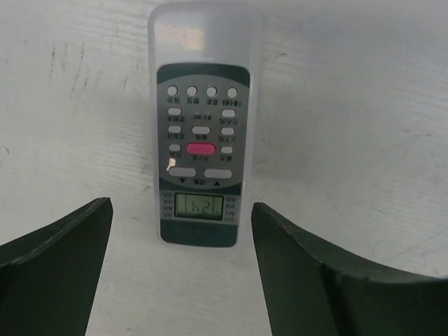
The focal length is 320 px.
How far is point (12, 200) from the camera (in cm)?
21.3
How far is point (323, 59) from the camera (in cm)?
15.8
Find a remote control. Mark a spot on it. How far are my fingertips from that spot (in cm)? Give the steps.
Where the fingertips would meet: at (180, 207), depth ≈ 14.9 cm
Remote control: at (204, 43), depth ≈ 15.3 cm
Ahead = object depth - fingertip depth = 15.3 - 14.9 = 0.4 cm
Right of the fingertips ≈ 1.1 cm
Down from the fingertips ≈ -7.9 cm
Straight-line distance = √(ahead² + right² + down²) = √(0.4² + 1.1² + (-7.9)²) = 8.0 cm
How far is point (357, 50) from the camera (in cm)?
15.4
